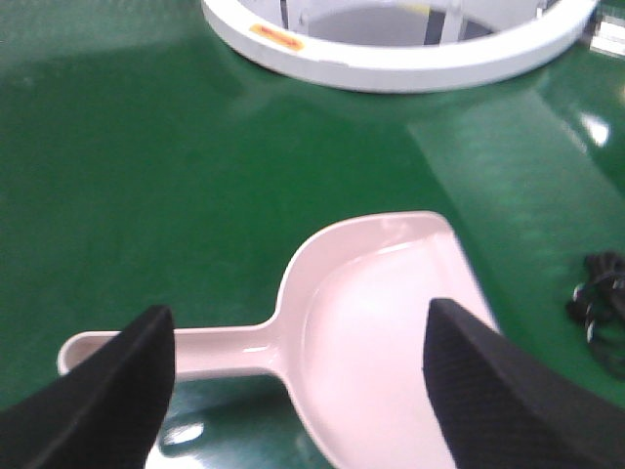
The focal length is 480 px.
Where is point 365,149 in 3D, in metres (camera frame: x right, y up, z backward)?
(0.068, 0.067, -0.503)

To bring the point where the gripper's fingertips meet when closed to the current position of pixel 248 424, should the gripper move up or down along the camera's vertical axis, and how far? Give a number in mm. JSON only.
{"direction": "down", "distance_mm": 115}

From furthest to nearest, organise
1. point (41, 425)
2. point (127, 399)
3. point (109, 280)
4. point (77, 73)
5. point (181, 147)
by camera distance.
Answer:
point (77, 73)
point (181, 147)
point (109, 280)
point (127, 399)
point (41, 425)

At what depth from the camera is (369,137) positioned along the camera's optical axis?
0.514 m

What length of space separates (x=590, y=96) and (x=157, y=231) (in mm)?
490

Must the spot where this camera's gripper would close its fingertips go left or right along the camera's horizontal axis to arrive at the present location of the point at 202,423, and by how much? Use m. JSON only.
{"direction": "left", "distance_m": 0.068}

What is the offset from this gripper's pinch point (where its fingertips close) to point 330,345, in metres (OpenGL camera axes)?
(0.022, -0.069, -0.242)

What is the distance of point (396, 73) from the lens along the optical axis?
0.538 m

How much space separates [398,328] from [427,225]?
0.100 m

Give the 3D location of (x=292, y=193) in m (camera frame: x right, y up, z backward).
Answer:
(-0.008, 0.019, -0.467)

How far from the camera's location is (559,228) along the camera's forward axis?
16.88 inches

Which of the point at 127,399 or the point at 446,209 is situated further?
the point at 446,209

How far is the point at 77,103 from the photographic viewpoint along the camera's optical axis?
0.574 meters

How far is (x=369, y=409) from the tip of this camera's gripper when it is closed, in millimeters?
242

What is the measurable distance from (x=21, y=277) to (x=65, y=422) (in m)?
0.408

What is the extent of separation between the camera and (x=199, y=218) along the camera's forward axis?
0.453 m

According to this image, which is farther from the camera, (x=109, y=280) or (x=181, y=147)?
(x=181, y=147)

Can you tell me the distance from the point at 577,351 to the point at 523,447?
33.7 centimetres

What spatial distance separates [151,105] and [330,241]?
1.029 feet

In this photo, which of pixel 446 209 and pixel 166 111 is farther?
pixel 166 111

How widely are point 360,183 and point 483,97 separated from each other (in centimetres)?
19.6

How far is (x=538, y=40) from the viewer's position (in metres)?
0.556

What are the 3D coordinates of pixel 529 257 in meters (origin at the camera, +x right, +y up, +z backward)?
(0.194, -0.037, -0.410)

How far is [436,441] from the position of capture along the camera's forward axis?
32.0cm

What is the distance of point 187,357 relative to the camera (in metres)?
0.284

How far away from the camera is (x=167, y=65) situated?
0.618 metres

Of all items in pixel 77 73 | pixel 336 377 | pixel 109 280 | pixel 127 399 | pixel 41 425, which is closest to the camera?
pixel 41 425
